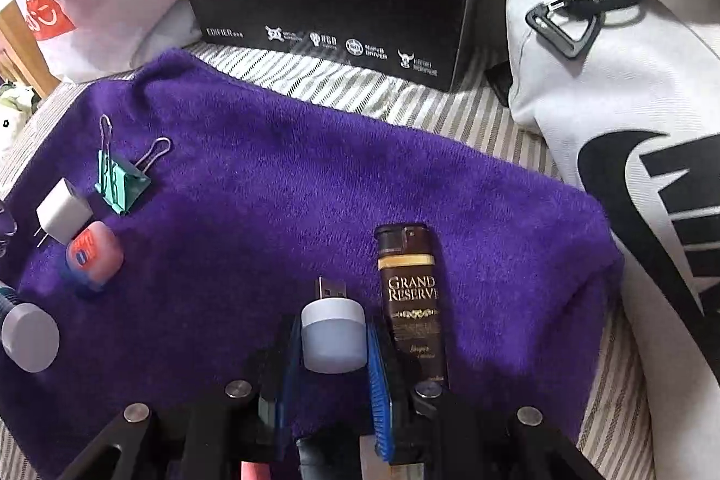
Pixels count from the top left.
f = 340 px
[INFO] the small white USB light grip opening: 2.2 centimetres
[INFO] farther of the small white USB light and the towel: The towel
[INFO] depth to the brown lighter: 12.2 centimetres
